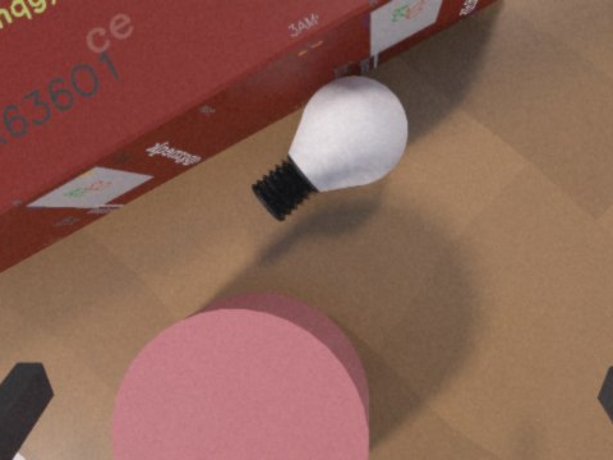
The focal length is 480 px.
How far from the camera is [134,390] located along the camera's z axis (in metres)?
0.112

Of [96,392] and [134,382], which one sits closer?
[134,382]

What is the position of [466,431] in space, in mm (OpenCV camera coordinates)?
(42, 53, 124)

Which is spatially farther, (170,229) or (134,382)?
(170,229)

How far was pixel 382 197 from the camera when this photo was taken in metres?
0.125

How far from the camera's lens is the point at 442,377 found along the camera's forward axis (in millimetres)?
125

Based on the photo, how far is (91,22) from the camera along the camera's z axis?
9.2 cm

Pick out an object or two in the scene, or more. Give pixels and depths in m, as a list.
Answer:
- cylinder (244, 387): 0.108 m
- bulb (337, 145): 0.103 m

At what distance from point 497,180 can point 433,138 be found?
20 millimetres

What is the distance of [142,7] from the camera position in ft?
0.298

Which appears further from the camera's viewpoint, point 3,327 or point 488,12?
point 3,327

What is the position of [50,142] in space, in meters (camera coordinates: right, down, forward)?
(-0.049, -0.017, 0.094)

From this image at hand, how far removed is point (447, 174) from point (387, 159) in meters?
0.025

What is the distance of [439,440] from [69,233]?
11.4 centimetres

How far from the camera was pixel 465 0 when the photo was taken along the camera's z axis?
0.107 meters

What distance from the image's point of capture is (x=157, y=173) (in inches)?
4.74

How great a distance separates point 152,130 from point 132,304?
6.1 cm

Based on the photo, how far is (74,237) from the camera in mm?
137
